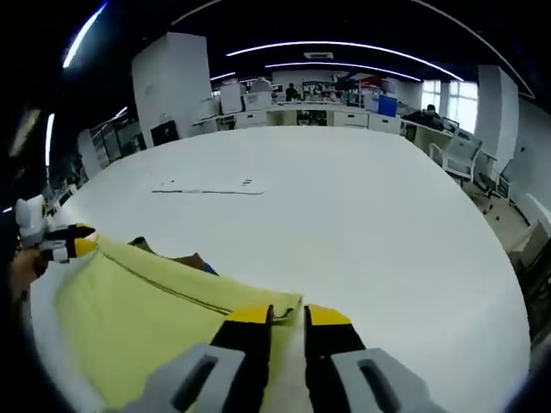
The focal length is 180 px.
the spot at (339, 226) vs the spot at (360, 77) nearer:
the spot at (339, 226)
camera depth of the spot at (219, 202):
0.28 meters
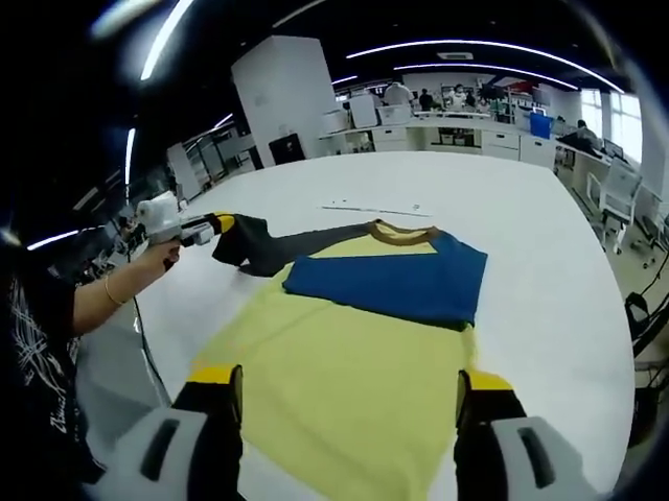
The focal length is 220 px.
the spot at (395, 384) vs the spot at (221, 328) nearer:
the spot at (395, 384)
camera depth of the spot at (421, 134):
2.26 meters
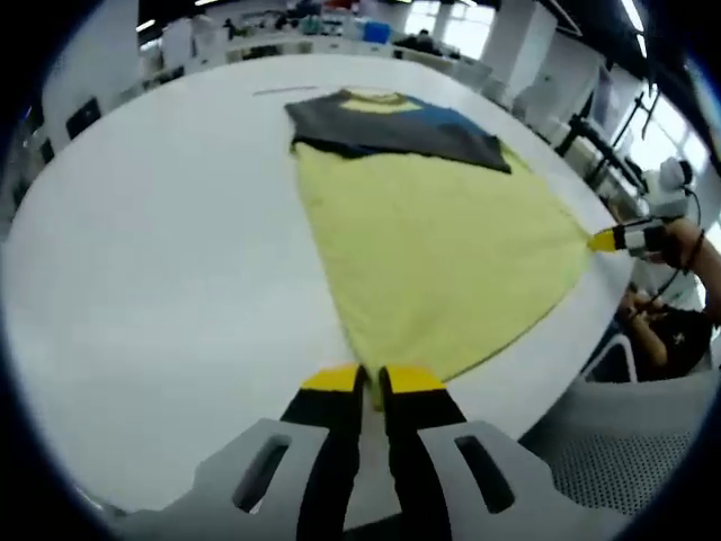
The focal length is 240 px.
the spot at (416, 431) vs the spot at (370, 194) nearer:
the spot at (416, 431)
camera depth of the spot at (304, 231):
0.17 meters
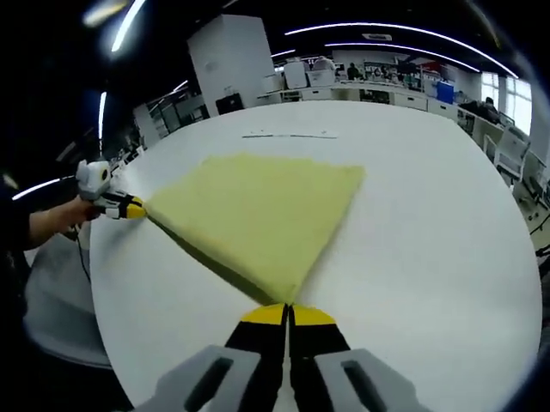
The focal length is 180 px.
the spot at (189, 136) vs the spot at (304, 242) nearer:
the spot at (304, 242)
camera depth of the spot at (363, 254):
0.16 meters
